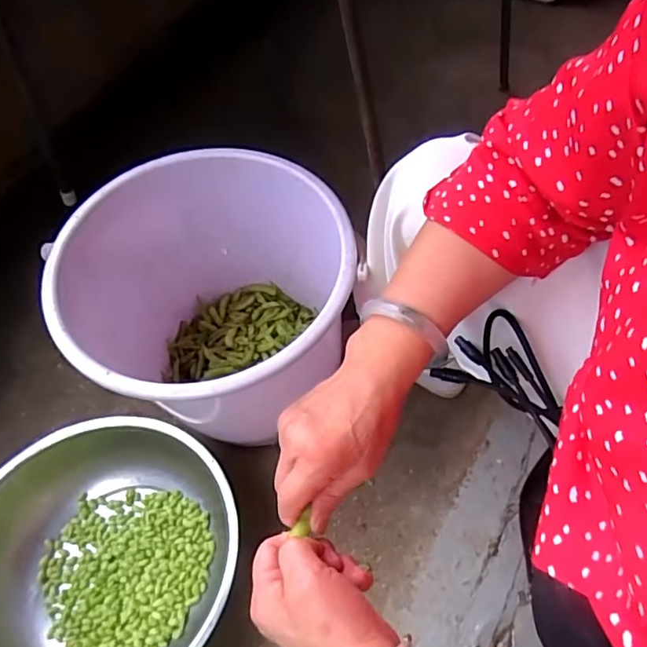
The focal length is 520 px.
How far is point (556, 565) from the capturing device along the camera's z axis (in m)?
0.262

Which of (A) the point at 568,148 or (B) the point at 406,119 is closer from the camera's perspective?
(A) the point at 568,148

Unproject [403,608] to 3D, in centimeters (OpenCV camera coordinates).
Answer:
(10.9, 38.4, 66.6)

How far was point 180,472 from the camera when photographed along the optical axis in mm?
764

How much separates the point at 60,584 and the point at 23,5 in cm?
102.0

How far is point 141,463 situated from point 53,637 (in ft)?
0.790

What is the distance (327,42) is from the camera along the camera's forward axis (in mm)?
1338

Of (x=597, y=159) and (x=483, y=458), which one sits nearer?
(x=597, y=159)

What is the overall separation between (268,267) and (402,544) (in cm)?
47.3

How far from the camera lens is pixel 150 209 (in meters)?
0.720

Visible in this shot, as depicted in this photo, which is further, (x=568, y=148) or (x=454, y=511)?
(x=454, y=511)

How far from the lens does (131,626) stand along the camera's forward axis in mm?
695

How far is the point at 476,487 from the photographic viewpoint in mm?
738

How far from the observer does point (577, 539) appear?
265mm

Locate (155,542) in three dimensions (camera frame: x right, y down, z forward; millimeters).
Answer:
(-234, 313, 751)

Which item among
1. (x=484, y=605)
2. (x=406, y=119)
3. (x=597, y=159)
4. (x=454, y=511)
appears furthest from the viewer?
(x=406, y=119)

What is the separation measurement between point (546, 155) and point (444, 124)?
0.910 metres

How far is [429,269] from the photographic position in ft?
1.150

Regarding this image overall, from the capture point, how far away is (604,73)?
0.807ft

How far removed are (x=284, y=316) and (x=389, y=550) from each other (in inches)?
15.55

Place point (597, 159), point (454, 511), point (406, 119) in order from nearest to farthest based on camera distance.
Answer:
point (597, 159) → point (454, 511) → point (406, 119)

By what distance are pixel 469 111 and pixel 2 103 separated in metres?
0.888

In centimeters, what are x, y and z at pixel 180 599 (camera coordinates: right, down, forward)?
(-18.8, 37.4, 70.4)
